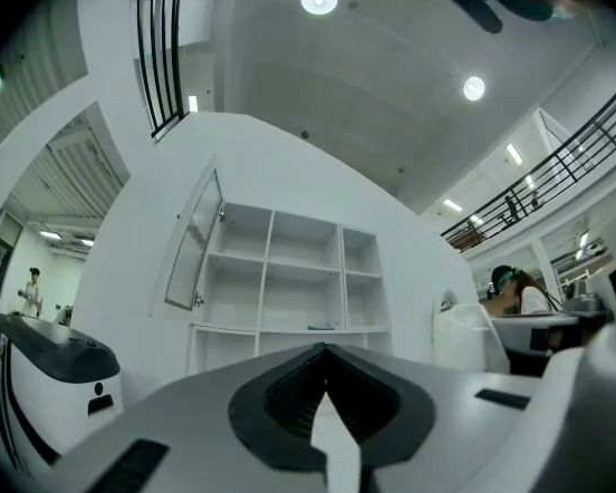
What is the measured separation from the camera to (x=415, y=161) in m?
4.370

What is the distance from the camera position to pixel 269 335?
874 millimetres

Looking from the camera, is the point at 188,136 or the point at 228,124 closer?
the point at 188,136

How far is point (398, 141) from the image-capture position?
395.8cm

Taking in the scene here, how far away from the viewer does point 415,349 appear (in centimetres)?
101.6

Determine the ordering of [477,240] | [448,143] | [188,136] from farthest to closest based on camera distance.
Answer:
1. [448,143]
2. [477,240]
3. [188,136]

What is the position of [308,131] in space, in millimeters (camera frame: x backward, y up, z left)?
(-4078, 3092, 35)

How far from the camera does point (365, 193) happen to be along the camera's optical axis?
5.636 ft

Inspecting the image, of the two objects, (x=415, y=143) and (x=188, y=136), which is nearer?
(x=188, y=136)

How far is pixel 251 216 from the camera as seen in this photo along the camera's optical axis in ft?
3.300

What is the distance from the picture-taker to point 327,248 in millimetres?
1150

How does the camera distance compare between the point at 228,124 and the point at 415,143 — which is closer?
the point at 228,124

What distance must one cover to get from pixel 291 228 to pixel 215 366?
0.919m

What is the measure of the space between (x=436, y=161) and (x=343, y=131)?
2807 millimetres

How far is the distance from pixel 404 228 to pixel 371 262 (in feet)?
2.903

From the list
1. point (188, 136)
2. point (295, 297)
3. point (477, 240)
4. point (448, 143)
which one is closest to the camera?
point (295, 297)

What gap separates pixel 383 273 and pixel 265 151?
160.8 cm

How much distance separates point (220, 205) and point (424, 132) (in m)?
5.408

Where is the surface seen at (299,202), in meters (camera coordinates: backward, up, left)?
(-1.388, 0.367, 0.072)

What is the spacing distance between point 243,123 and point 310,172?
1179 mm

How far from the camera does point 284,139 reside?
5.960 ft

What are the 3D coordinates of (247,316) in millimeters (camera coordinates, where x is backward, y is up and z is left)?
(-882, -387, 347)

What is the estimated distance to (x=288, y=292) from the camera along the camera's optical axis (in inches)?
39.47
